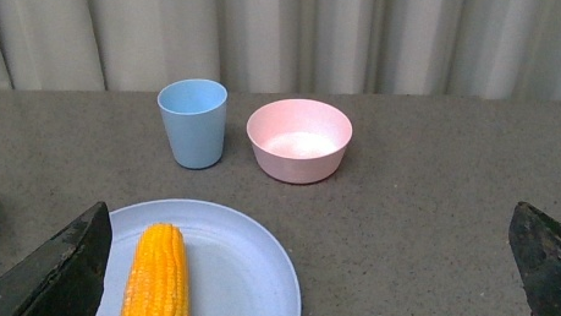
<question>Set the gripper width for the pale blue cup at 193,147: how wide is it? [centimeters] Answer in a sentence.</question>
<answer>The real width of the pale blue cup at 193,147 is roughly 6.5 cm.</answer>
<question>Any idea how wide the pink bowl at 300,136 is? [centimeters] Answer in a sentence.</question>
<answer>The physical width of the pink bowl at 300,136 comes out to 11.3 cm.</answer>
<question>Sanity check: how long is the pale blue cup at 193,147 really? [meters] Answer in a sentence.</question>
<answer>End to end, the pale blue cup at 193,147 spans about 0.105 m.</answer>
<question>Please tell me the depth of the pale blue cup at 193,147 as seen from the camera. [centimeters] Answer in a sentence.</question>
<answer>The camera sees the pale blue cup at 193,147 at a depth of 54.1 cm.</answer>
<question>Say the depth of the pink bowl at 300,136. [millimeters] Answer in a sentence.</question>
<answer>Seen from the camera, the pink bowl at 300,136 lies at a depth of 612 mm.</answer>
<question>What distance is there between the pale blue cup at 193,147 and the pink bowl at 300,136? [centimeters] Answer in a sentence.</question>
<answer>Measured point to point, the pale blue cup at 193,147 and the pink bowl at 300,136 are 14.2 cm apart.</answer>
